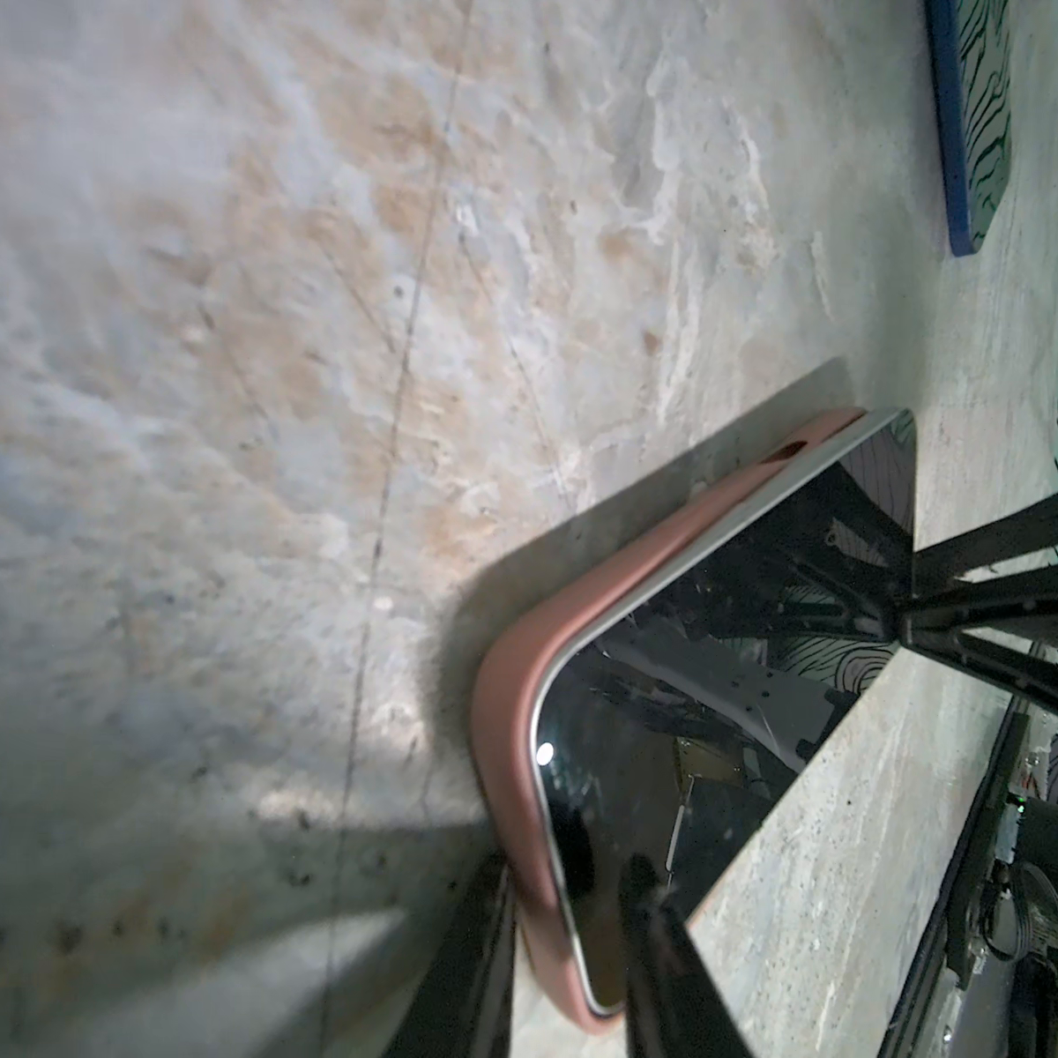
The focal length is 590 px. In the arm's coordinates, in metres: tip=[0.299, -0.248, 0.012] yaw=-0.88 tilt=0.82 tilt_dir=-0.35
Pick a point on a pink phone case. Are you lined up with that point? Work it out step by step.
Pink phone case: pixel (514, 677)
Spot straight below the gripper: (555, 888)
Error right in the picture ~ -0.010 m
Error up in the picture ~ 0.035 m
Picture right, in the arm's axes = (cos(yaw), sin(yaw)) = (cos(-0.88), sin(-0.88)) = (0.637, -0.771)
Picture up, in the arm's axes = (-sin(yaw), cos(yaw)) = (0.771, 0.637)
Move = error right * picture right + error up * picture up = -0.010 * (0.637, -0.771) + 0.035 * (0.771, 0.637) = (0.021, 0.030) m
Target = tip + move = (0.299, -0.248) + (0.021, 0.030) = (0.320, -0.218) m
Distance to move = sqrt(0.021**2 + 0.030**2) = 0.037 m
Lined up (within 0.02 m)? 0.037 >= 0.02, so no
